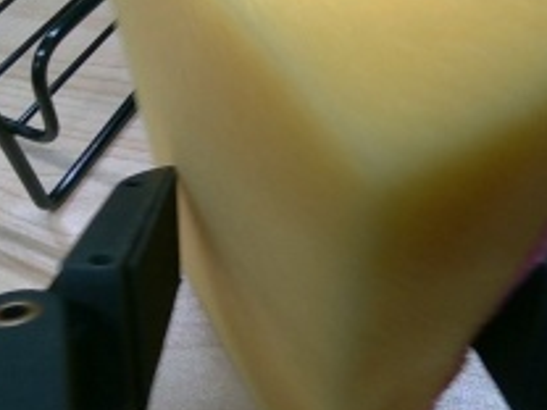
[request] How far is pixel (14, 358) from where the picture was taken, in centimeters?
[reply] I'd estimate 6.0 cm.
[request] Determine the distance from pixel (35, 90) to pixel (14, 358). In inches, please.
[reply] Estimated: 3.0 in.
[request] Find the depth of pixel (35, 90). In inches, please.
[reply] Around 4.7 in.
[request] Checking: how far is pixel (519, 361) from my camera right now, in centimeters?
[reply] 8.1 cm or so.
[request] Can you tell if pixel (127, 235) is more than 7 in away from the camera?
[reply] Nope
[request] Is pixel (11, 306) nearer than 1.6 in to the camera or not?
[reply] Nope
